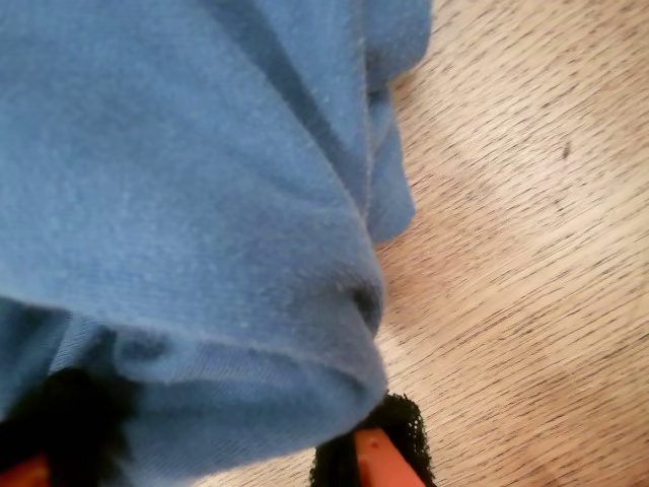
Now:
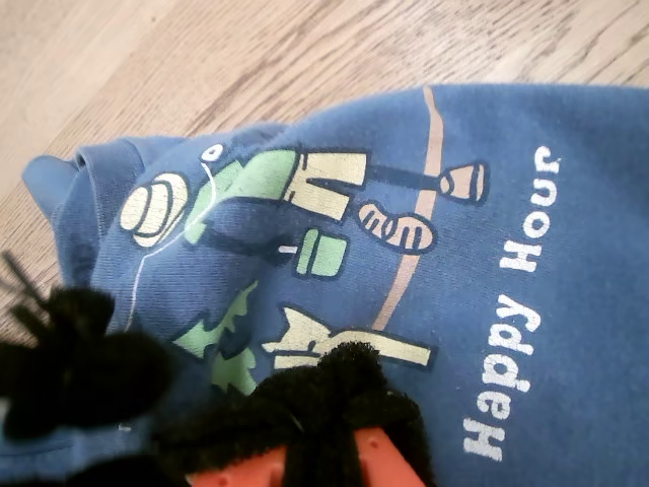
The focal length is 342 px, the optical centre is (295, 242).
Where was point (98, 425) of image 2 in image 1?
on the gripper
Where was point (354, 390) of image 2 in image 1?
on the gripper
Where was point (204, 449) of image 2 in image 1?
on the gripper
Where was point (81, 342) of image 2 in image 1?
on the gripper
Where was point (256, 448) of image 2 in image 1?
on the gripper
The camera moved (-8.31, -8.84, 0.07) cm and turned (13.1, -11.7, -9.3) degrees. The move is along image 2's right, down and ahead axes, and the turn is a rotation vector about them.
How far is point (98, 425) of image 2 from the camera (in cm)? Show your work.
In image 1: it moves with the camera, so can't triangulate
Estimated depth ≈ 7.1 cm
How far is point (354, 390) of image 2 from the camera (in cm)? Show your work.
In image 1: it moves with the camera, so can't triangulate
Estimated depth ≈ 7.6 cm
